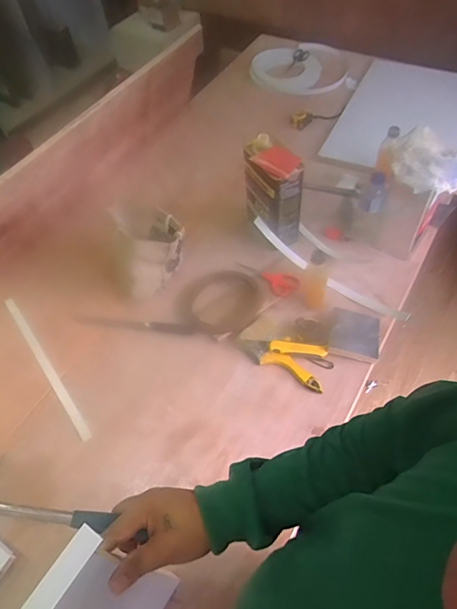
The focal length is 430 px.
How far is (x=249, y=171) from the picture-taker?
104.9 cm

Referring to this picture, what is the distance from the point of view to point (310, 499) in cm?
44.7

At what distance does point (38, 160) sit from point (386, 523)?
1.09 metres

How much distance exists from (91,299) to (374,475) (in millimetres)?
819

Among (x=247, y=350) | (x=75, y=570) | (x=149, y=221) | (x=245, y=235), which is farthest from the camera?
(x=245, y=235)

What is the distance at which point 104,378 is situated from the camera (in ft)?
3.26

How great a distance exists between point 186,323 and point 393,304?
558 mm

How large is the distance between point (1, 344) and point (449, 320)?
1.52m

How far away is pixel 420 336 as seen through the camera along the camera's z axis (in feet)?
5.35

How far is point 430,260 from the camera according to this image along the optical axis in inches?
65.76

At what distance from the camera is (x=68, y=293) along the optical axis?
42.63 inches

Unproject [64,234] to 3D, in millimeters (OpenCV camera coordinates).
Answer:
(-460, -197, 1204)

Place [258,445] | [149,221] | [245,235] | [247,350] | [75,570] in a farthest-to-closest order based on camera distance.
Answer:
[245,235] → [149,221] → [247,350] → [258,445] → [75,570]

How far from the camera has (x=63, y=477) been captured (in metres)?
0.86

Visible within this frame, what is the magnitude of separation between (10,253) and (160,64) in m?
0.71

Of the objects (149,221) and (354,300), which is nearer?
(354,300)

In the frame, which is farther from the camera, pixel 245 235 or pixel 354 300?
pixel 245 235

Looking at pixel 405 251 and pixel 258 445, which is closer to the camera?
pixel 258 445

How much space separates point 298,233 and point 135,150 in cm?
58.3

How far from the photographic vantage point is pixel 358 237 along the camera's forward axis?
1.10 meters

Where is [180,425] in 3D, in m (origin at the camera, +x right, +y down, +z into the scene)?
(-0.103, 0.261, 0.923)

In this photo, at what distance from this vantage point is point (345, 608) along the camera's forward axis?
26.1 cm

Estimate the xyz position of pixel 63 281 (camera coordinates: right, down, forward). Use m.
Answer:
(-0.426, -0.059, 1.106)
